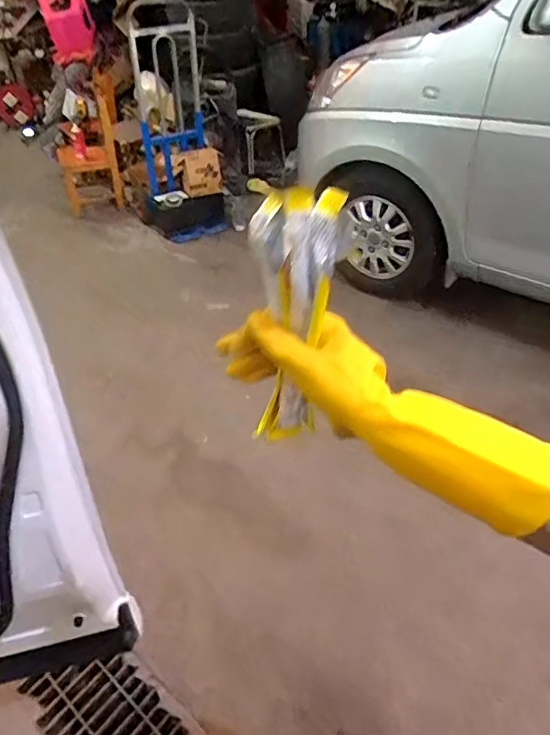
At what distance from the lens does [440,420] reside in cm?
39.4

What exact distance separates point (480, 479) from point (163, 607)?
1.278 m

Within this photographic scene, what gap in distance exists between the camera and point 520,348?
85.95 inches

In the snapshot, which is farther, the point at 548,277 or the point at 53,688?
the point at 548,277

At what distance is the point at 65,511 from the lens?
33.41 inches

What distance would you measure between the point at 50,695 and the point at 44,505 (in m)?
0.730

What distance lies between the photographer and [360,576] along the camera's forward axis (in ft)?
4.612

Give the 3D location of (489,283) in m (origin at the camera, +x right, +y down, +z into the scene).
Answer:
(0.949, -0.369, 2.332)

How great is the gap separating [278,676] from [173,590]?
14.12 inches

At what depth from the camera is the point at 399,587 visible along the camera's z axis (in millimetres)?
1390

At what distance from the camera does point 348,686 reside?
4.265 ft

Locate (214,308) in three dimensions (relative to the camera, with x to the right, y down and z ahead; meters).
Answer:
(-0.273, -0.268, 2.388)

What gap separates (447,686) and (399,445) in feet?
4.041

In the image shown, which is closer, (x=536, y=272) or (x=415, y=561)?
(x=415, y=561)

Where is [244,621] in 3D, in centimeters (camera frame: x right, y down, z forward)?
(-8.0, 66.3, 137.5)

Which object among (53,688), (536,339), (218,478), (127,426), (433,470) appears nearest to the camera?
(433,470)

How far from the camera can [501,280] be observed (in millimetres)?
2159

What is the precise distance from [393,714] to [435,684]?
13.0 centimetres

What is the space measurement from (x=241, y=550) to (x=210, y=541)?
114mm

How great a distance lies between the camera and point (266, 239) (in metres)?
0.363

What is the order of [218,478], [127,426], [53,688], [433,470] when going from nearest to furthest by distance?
1. [433,470]
2. [53,688]
3. [218,478]
4. [127,426]

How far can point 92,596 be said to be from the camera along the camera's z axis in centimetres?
97.3
